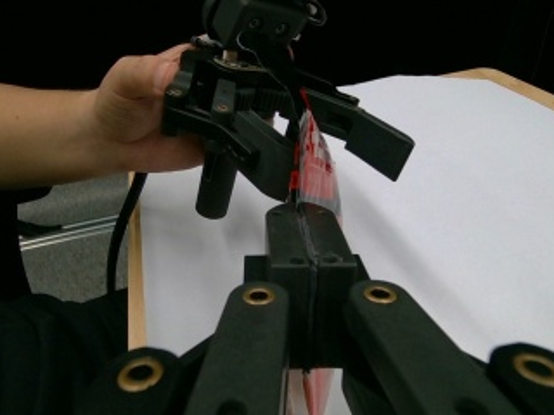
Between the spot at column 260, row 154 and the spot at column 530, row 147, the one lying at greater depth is the spot at column 530, row 147.
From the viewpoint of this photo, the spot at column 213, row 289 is 28.4 centimetres away.
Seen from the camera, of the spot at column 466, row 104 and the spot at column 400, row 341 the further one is the spot at column 466, row 104.
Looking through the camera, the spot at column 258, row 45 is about 20.6 centimetres away.
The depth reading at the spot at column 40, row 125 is 28.4 centimetres.
